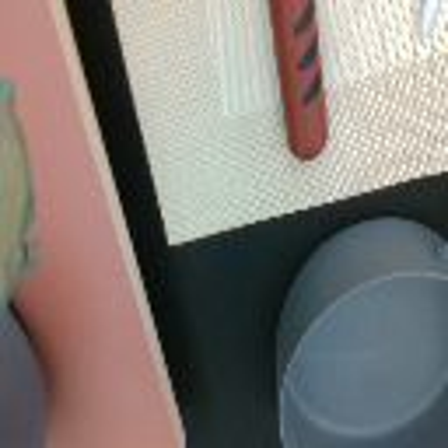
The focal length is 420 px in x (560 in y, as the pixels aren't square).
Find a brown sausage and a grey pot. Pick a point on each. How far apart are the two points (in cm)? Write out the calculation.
Brown sausage: pixel (295, 26), depth ~ 18.2 cm
Grey pot: pixel (362, 341), depth ~ 25.8 cm
Gap in the image plane ~ 12.7 cm
Depth gap = 25.8 - 18.2 = 7.6 cm
Total distance = sqrt(gap in the image plane**2 + depth gap**2) = sqrt(12.7**2 + 7.6**2) = 14.8 cm
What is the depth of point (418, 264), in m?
0.20
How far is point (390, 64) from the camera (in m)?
0.20
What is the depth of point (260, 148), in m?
0.22
